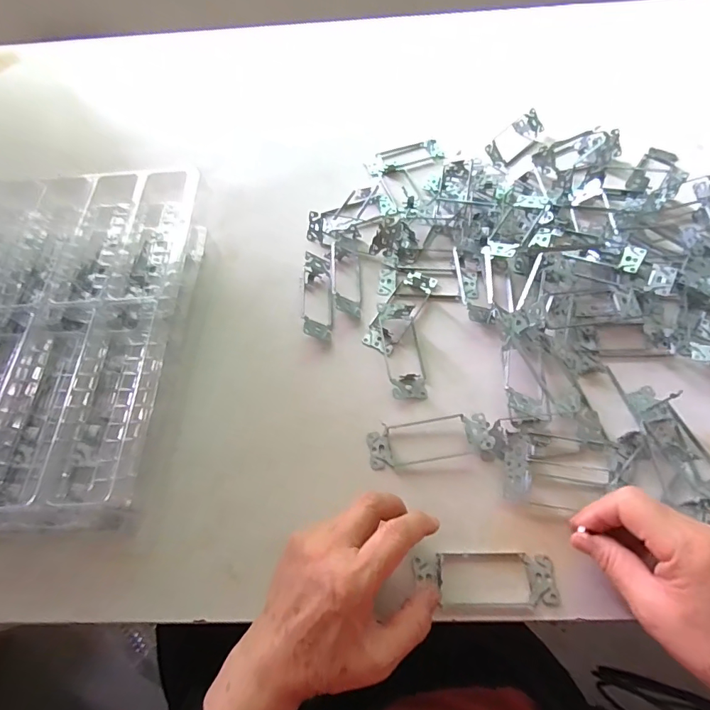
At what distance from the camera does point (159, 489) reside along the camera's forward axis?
39.9 cm

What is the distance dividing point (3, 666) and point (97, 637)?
170 mm

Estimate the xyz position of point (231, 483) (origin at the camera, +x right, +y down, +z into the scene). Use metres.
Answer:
(-0.110, 0.115, 0.398)

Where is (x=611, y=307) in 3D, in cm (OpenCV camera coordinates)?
(24.7, -4.6, 42.9)

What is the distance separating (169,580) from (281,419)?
158 millimetres

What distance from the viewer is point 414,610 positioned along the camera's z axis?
0.993 ft

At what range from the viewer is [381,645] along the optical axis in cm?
29.1

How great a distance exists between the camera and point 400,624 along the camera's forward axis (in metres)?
0.30

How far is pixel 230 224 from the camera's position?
0.56 m

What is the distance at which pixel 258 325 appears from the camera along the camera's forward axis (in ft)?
1.58

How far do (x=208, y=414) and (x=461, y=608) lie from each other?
0.28 meters

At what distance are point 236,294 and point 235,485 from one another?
0.22 metres

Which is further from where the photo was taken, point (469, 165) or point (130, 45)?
point (130, 45)

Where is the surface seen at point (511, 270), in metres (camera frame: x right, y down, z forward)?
(0.170, -0.091, 0.484)

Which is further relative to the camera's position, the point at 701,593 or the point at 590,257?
the point at 590,257

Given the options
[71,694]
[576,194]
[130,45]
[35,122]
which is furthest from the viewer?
[71,694]

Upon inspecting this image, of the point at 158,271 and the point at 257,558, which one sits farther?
the point at 158,271

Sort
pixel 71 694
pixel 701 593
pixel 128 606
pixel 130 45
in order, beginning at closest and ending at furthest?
1. pixel 701 593
2. pixel 128 606
3. pixel 130 45
4. pixel 71 694

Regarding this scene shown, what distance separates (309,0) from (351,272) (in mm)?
1337

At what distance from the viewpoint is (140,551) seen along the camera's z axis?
0.37m

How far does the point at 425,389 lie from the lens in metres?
0.42

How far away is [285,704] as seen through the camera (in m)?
0.28

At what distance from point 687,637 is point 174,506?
1.228 ft
